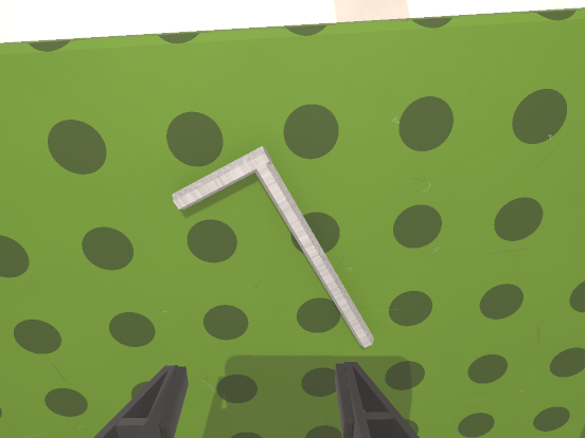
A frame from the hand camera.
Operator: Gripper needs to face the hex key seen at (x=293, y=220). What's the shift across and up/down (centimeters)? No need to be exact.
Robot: Jog 1 cm to the right and 2 cm up.
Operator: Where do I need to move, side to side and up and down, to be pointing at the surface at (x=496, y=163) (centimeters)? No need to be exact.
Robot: It needs 7 cm to the right and 4 cm up.
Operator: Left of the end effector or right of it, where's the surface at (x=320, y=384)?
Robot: Right.
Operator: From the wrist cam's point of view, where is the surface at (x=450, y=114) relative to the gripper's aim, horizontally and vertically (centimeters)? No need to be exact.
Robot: Slide 5 cm to the right and 5 cm up.
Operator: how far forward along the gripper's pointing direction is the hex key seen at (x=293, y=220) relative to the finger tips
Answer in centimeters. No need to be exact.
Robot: 4 cm along the approach axis.
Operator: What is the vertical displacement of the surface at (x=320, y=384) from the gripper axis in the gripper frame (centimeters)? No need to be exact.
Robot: Move 5 cm down.
